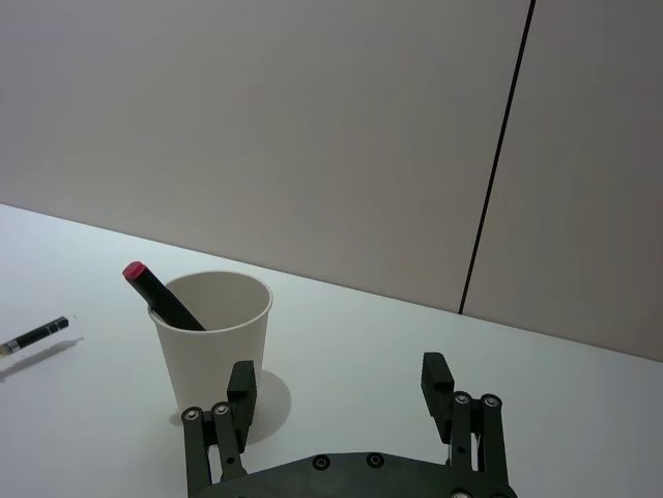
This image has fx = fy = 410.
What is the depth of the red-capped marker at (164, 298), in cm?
27.3
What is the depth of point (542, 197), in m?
0.433
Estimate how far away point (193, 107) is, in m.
0.524
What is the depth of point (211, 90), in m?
0.507
